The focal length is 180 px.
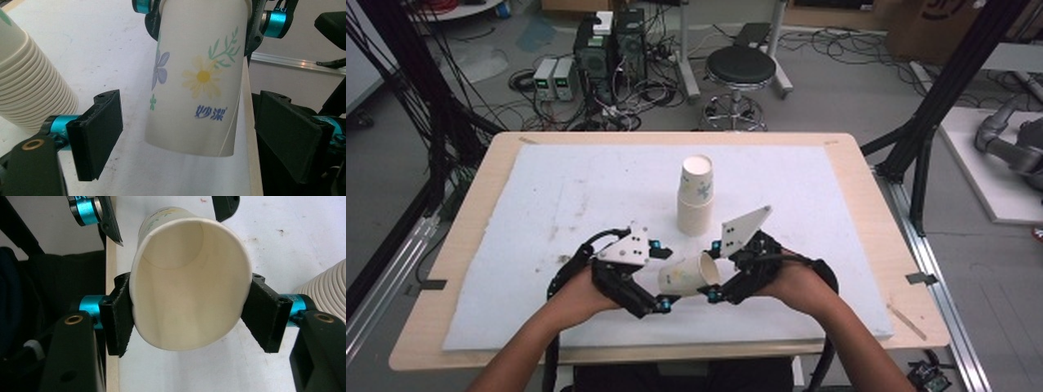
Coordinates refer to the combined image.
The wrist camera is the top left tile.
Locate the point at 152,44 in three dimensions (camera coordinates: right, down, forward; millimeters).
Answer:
(-37, -95, 316)

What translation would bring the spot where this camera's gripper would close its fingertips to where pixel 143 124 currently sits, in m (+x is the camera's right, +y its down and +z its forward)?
(-0.047, 0.026, 0.108)

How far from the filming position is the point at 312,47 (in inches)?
43.13

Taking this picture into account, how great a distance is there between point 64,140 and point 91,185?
136 mm

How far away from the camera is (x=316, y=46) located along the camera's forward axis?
108.2 cm

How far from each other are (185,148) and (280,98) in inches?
2.12

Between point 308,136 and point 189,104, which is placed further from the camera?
point 189,104

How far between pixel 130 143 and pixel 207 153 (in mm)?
133

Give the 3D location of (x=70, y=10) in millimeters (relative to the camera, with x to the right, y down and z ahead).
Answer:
(-232, -198, 398)

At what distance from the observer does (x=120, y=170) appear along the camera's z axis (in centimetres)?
18.9

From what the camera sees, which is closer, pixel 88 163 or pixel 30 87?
pixel 88 163

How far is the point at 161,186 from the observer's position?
0.179 meters

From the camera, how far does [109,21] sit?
0.365m

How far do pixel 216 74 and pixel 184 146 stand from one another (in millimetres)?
41

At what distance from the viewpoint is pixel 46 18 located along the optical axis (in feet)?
1.231

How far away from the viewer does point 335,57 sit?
1.081 metres

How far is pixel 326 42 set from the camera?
1052 mm

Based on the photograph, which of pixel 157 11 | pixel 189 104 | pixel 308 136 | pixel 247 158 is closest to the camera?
pixel 308 136

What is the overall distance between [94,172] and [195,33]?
81 millimetres

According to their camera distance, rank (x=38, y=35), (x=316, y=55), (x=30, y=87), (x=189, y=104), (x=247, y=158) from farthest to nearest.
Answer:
(x=316, y=55)
(x=38, y=35)
(x=247, y=158)
(x=30, y=87)
(x=189, y=104)

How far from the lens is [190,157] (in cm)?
19.6

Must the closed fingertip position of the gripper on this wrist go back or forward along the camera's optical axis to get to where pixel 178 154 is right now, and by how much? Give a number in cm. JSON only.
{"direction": "forward", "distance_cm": 8.5}

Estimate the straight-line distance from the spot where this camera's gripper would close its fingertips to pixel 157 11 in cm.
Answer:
7.0

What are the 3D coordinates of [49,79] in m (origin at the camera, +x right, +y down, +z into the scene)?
(-0.132, -0.020, 0.188)

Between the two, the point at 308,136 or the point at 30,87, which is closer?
the point at 308,136

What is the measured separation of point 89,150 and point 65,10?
447 millimetres

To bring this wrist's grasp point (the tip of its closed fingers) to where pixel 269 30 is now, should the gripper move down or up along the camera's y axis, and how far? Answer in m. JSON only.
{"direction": "up", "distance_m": 0.049}
